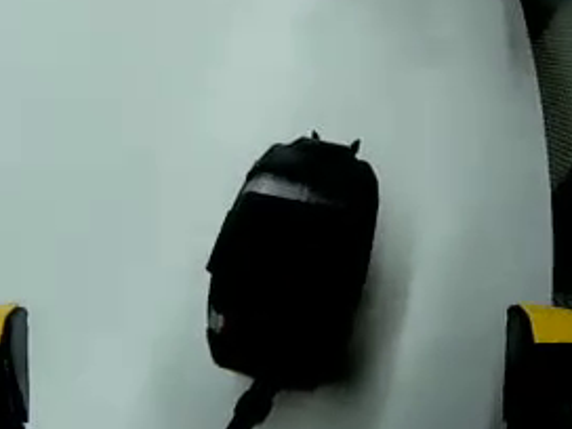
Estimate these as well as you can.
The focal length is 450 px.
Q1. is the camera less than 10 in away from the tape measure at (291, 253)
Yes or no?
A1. yes

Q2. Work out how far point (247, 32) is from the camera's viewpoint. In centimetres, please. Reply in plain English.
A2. Point (247, 32) is at a depth of 28.4 cm.

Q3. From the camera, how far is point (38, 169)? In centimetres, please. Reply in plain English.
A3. The distance from the camera to point (38, 169) is 23.3 cm.

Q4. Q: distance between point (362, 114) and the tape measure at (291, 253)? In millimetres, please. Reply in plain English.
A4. Going straight from point (362, 114) to the tape measure at (291, 253) covers 151 mm.

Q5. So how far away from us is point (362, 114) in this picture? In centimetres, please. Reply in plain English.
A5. Point (362, 114) lies at roughly 25.0 cm from the camera.

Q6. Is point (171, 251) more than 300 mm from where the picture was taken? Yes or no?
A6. no

